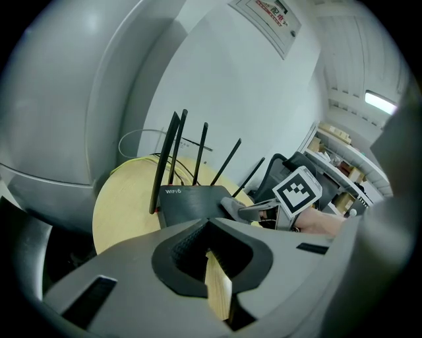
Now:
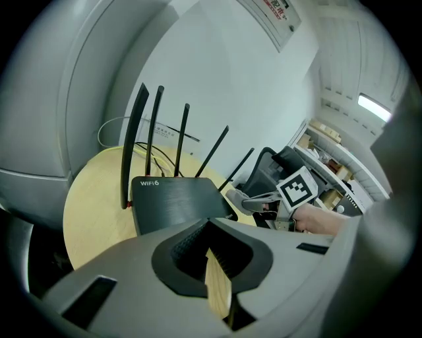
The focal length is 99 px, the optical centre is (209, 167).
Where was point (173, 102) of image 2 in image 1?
[188, 116]
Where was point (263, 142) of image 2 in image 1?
[273, 149]
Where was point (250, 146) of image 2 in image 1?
[262, 156]
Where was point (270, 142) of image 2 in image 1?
[280, 148]
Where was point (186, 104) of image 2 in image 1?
[205, 123]
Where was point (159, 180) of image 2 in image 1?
[181, 188]
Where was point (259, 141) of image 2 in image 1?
[270, 148]
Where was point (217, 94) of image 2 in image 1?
[228, 107]
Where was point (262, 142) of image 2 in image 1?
[273, 149]
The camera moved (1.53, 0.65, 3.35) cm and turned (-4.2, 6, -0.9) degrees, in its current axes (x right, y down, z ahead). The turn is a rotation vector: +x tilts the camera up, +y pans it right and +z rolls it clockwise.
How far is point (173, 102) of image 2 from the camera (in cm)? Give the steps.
Same point in image 1: (188, 116)
Lens distortion: too large to triangulate
Depth by eye ≈ 39.2 cm
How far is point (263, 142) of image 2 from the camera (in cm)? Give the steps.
Same point in image 1: (273, 149)
Lens distortion: too large to triangulate
Depth by eye ≈ 83.6 cm
